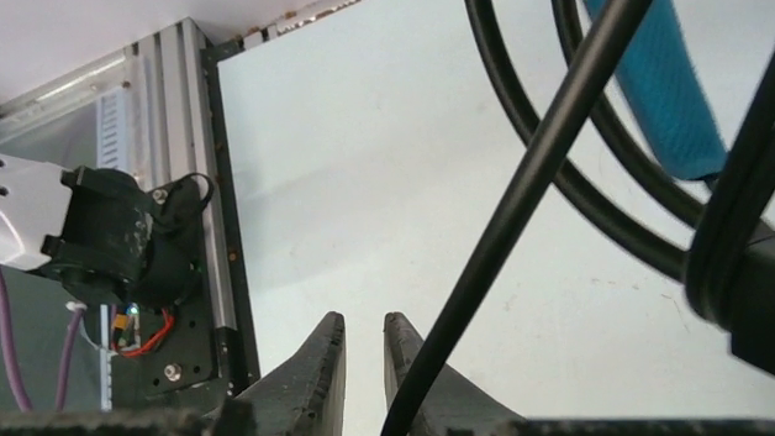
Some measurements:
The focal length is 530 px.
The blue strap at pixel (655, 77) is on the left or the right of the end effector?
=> right
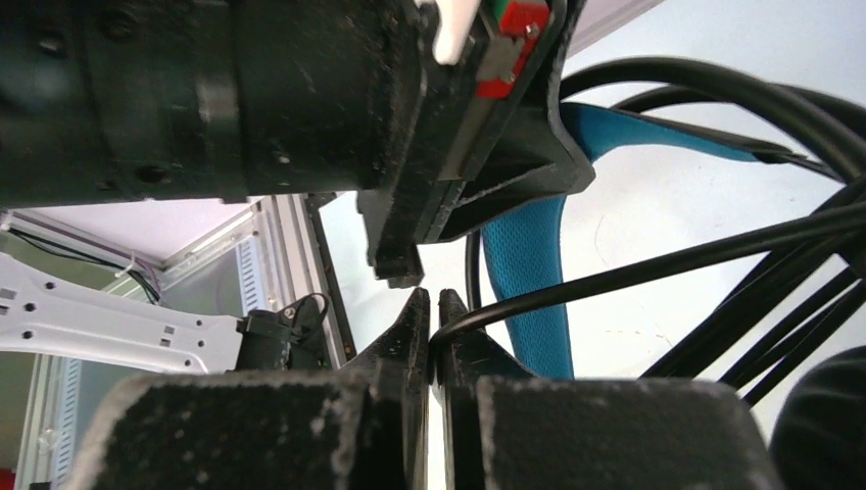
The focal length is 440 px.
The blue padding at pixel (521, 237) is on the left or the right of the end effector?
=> right
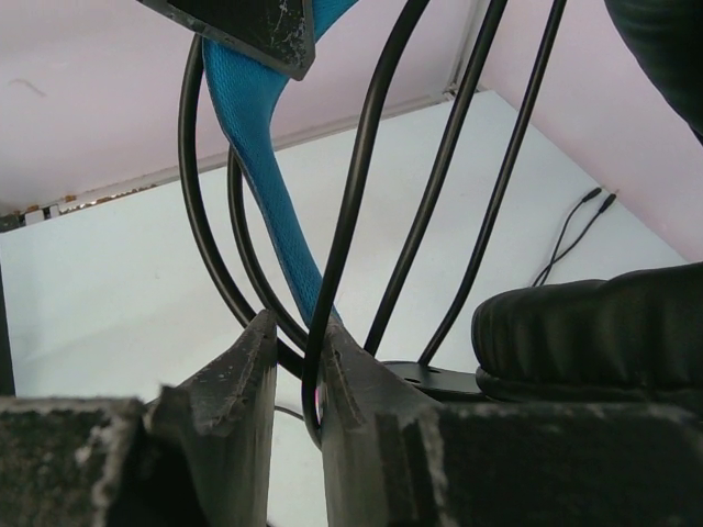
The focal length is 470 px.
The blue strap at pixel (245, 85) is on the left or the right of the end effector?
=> left
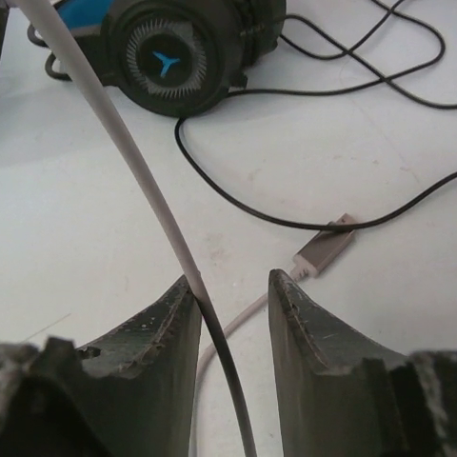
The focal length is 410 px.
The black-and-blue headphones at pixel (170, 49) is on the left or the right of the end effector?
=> left
